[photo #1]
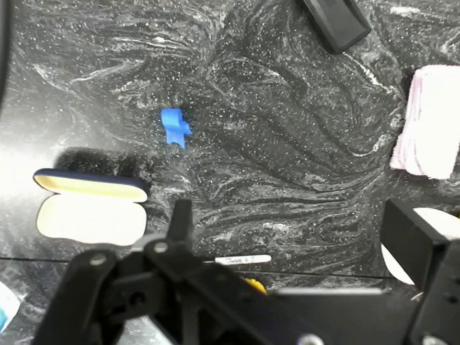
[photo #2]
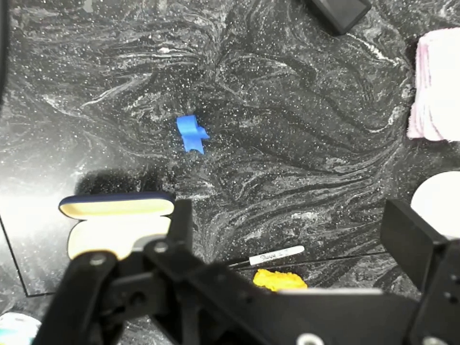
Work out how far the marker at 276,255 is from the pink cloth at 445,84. 13.1 inches
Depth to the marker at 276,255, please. 21.8 inches
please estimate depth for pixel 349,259 22.6 inches
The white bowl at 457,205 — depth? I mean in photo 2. 21.1 inches
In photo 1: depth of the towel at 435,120 17.9 inches
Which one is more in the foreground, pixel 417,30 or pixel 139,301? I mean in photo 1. Pixel 139,301
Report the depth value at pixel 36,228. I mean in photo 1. 19.3 inches
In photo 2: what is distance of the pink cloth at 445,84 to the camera 18.2 inches
